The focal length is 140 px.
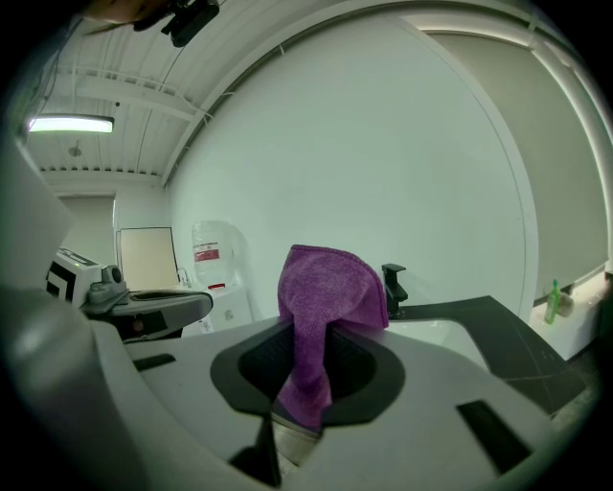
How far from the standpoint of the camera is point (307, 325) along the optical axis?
0.090 metres

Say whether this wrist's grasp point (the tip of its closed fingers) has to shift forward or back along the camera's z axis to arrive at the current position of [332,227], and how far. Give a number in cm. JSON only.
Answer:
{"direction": "forward", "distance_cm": 51.3}

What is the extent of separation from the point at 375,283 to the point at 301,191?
65.6cm

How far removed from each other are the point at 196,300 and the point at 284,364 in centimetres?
11.3

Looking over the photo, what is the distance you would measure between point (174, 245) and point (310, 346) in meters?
2.921

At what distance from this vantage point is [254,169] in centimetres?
83.5

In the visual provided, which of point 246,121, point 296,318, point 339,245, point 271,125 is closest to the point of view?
point 296,318

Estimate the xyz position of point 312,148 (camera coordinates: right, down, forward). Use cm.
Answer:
(2.2, -47.8, 63.1)

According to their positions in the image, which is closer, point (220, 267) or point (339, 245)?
point (339, 245)

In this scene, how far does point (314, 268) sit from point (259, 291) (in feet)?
2.922

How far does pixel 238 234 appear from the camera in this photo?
948 mm

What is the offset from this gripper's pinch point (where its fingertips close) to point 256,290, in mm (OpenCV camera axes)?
(-336, 241, 793)

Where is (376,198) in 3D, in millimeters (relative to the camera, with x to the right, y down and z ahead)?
(269, -186, 520)

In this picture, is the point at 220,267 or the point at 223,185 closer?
the point at 220,267

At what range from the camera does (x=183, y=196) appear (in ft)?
5.172

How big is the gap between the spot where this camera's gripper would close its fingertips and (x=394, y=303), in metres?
0.494

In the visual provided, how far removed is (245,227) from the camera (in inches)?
35.54

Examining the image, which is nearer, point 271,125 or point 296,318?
point 296,318

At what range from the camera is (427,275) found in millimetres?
448

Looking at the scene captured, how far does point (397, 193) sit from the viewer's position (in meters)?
0.480

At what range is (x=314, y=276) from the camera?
104 mm

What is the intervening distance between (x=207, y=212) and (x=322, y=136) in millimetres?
1184

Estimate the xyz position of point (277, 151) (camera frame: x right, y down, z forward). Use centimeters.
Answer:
(-17.8, -54.4, 73.7)

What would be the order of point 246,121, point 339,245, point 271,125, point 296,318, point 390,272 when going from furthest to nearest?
point 246,121 → point 271,125 → point 339,245 → point 390,272 → point 296,318

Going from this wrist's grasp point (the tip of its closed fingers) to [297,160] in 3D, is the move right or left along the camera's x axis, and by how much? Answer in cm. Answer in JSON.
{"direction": "left", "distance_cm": 4.9}

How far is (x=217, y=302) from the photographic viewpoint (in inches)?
29.40

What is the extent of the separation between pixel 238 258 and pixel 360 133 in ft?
3.356
